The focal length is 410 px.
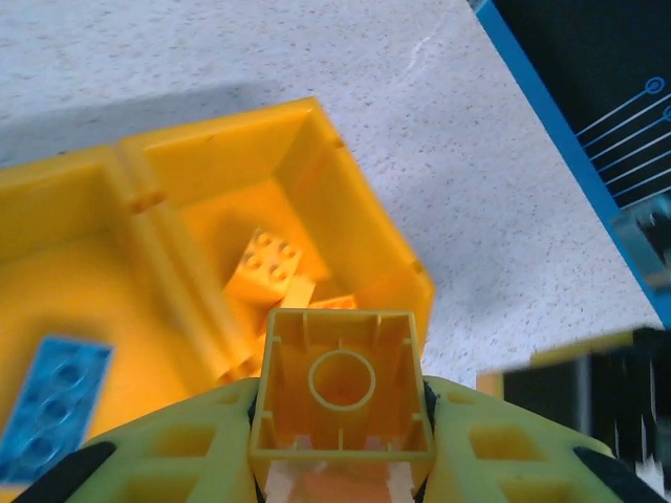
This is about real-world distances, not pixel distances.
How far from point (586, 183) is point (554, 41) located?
19.2cm

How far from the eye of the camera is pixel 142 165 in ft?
0.63

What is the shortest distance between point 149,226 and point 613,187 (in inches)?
21.96

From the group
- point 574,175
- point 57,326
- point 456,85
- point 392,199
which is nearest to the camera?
point 57,326

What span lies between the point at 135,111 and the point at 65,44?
2.58 inches

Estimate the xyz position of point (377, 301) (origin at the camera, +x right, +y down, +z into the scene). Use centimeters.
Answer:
(2.8, 3.3, 27.0)

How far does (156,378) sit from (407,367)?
190mm

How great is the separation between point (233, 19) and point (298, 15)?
0.224 feet

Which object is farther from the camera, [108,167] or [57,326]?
[57,326]

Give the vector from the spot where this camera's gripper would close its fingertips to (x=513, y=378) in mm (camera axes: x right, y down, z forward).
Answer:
(79, 24, 90)

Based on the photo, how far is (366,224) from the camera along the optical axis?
0.25m

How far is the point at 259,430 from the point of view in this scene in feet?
0.23

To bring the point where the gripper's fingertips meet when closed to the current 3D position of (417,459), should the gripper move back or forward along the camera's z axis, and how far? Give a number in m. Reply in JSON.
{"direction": "back", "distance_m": 0.023}

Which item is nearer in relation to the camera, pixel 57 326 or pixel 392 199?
pixel 57 326

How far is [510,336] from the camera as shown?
35.3cm

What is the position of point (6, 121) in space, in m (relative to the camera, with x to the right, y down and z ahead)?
(-0.201, -0.080, 0.247)

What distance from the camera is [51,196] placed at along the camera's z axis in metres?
0.19

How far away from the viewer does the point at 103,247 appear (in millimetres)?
240

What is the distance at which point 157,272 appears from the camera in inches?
7.00

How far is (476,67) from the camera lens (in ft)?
1.57

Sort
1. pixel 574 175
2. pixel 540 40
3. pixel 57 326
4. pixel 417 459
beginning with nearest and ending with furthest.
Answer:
pixel 417 459
pixel 57 326
pixel 574 175
pixel 540 40

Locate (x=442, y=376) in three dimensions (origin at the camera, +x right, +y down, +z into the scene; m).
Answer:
(0.082, 0.096, 0.312)

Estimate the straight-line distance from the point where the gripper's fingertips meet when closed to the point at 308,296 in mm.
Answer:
159

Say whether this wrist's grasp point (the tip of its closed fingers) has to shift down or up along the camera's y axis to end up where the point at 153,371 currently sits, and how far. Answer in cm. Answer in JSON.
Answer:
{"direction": "down", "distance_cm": 3.4}

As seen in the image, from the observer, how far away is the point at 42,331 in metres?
0.21

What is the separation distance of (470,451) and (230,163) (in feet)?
0.74

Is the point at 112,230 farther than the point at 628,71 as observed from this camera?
No
